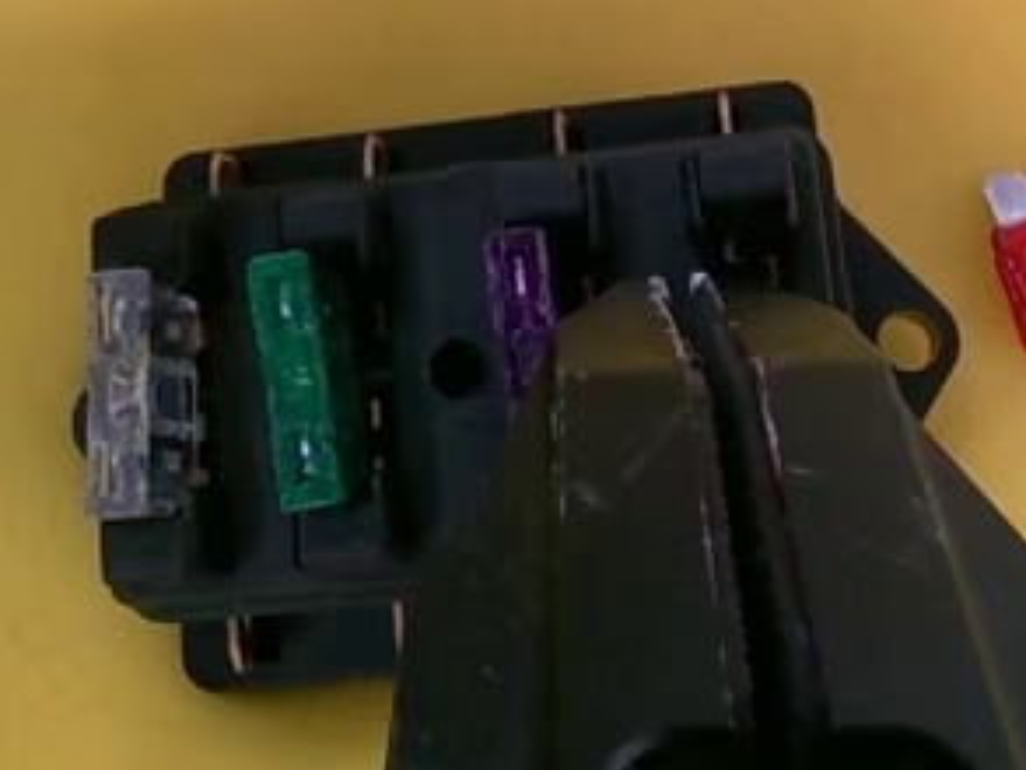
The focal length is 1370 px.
Suppose this picture is shown in a mirrored, selfie-style preview. Does the purple fuse at (516, 260) appear on the right or left side of the green fuse at (299, 323)?
=> left
If you numbered the purple fuse at (516, 260) and the green fuse at (299, 323) from right to left, which would get number 1: the purple fuse at (516, 260) or the green fuse at (299, 323)?
=> the purple fuse
